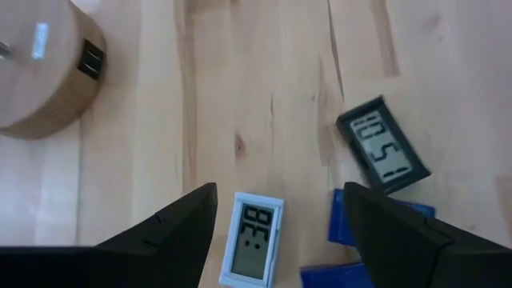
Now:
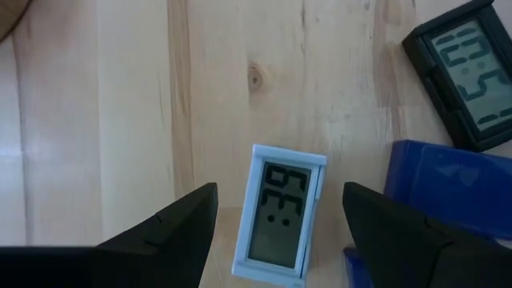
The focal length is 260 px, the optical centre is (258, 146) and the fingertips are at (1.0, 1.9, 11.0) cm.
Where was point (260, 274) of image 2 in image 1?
[239, 283]
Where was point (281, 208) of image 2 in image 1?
[254, 236]
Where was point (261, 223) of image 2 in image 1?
[240, 246]
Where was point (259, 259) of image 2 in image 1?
[238, 273]
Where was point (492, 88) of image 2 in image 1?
[390, 154]
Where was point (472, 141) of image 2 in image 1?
[379, 189]
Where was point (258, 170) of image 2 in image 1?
[239, 209]
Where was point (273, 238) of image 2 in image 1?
[248, 257]
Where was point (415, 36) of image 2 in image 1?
[341, 120]
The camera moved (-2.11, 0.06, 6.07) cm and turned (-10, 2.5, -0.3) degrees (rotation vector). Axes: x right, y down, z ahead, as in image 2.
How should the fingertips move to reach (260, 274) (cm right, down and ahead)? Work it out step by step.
Match in image 1: (239, 283)
Lens distortion: small
Without the rotation = (239, 283) rotated by (10, -2.5, 0.3) degrees = (229, 230)
Parallax in y = 230 − 274 = -44 px
Pixels from centre = 230 − 146 = 84 px
Depth = (focal length × move down − pixels from centre × move ahead) / parallax = (260 × 0.06 − 84 × 6.07) / (-44) = (15.6 − 509.88) / (-44) = -494.28 / (-44) = 11.2 cm
Right of the camera = (x − centre x) × depth / focal length = (260 − 258) × 11.2 / 260 = 0.1 cm
Down from the camera = (y − centre y) × depth / focal length = (274 − 146) × 11.2 / 260 = 5.5 cm
From the fingertips = (right, down, depth) − fingertips = (0.1, 5.5, 11.2) − (1.0, 1.9, 11.0) = (-0.9, 3.6, 0.2) cm
Would closing now pinch that exact spot? no
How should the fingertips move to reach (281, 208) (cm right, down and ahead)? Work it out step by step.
Match in image 1: (254, 236)
Lens distortion: small
Without the rotation = (254, 236) rotated by (10, -2.5, 0.3) degrees = (243, 188)
Parallax in x = 243 − 281 = -38 px
Pixels from centre = 243 − 258 = -15 px
Depth = (focal length × move right − pixels from centre × move ahead) / parallax = (260 × (-2.11) − (-15) × 6.07) / (-38) = (-548.6 − (-91.05)) / (-38) = -457.55 / (-38) = 12.0 cm
Right of the camera = (x − centre x) × depth / focal length = (281 − 258) × 12.0 / 260 = 1.1 cm
Down from the camera = (y − centre y) × depth / focal length = (208 − 146) × 12.0 / 260 = 2.9 cm
From the fingertips = (right, down, depth) − fingertips = (1.1, 2.9, 12.0) − (1.0, 1.9, 11.0) = (0.1, 1.0, 1.0) cm
Would closing now pinch that exact spot? maybe
